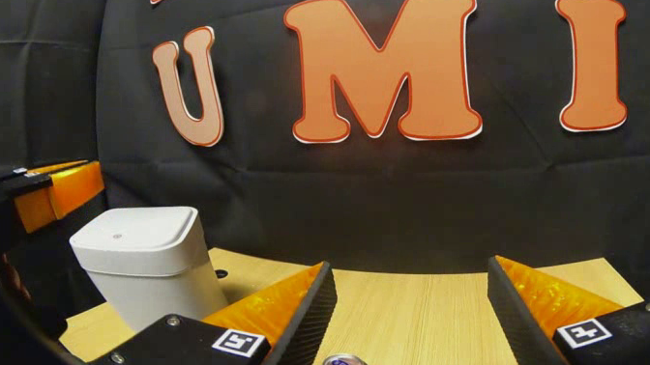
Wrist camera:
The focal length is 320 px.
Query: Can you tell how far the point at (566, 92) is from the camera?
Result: 39.3 cm, roughly.
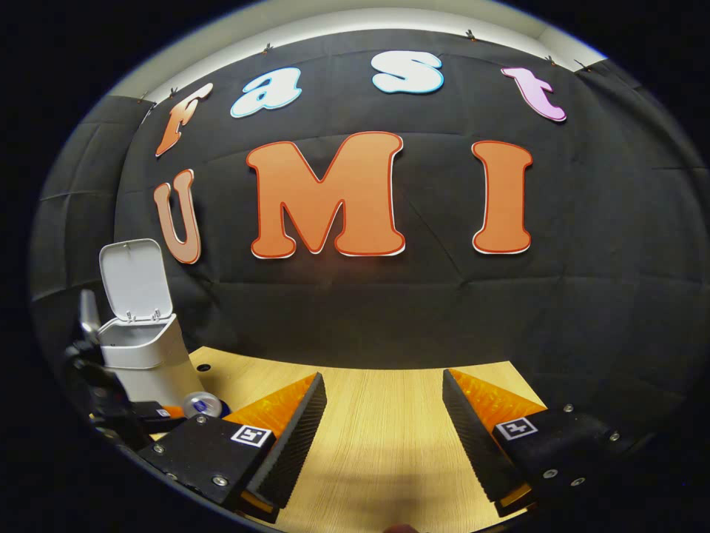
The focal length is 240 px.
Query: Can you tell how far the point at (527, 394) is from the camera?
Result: 38.3 cm, roughly.
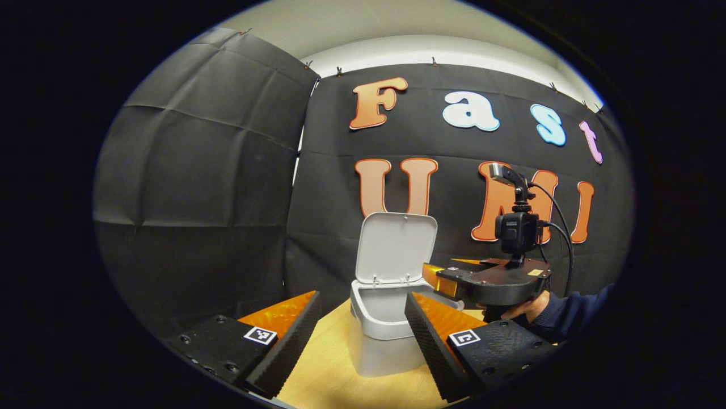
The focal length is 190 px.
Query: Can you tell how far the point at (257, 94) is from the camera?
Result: 57.1 cm, roughly.
